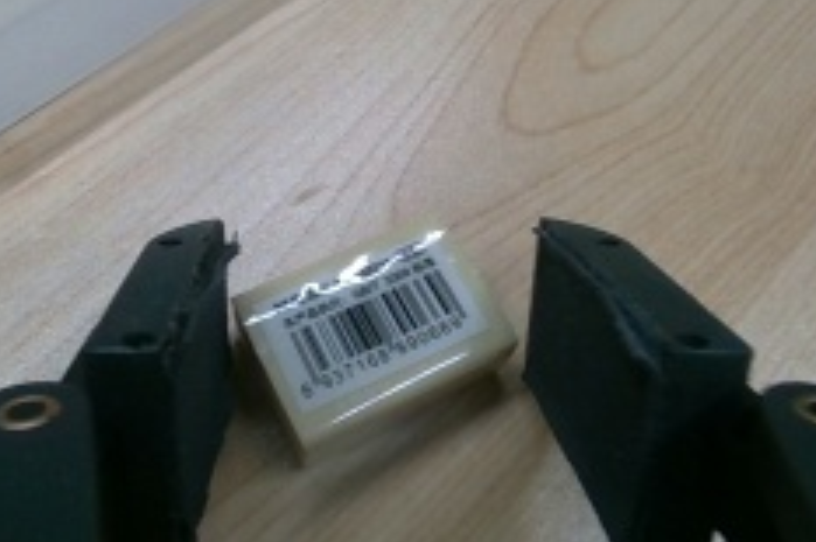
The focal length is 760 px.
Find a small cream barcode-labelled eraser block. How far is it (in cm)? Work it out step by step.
Pixel: (376, 326)
Edges: (268, 380), (482, 283)
Span in the image = √((482 − 268)² + (380 − 283)²) = 235 px
Physical span ≈ 3.0 cm
Distance = focal length × physical span ÷ span in the image = 760 × 3.0 ÷ 235 = 9.7 cm
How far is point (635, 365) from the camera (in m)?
0.069
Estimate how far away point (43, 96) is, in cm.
13.1
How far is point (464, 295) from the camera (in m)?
0.096
